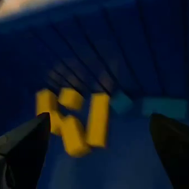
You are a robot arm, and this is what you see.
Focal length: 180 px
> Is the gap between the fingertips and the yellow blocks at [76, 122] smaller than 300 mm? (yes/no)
Yes
